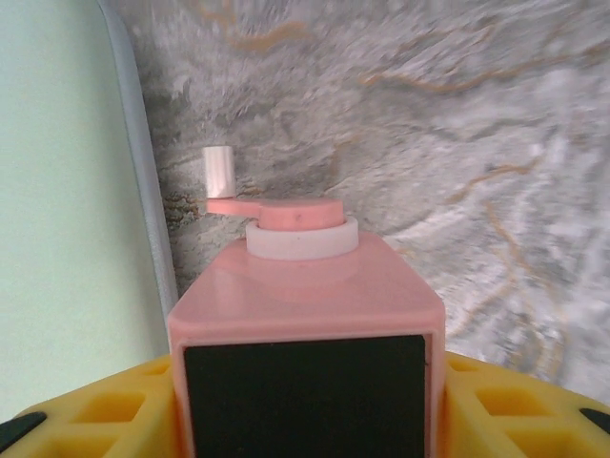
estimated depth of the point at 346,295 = 2.9 in
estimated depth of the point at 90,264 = 4.9 in
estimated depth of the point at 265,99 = 6.2 in
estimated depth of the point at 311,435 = 2.6 in
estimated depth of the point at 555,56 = 6.2 in
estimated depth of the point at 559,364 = 7.0 in
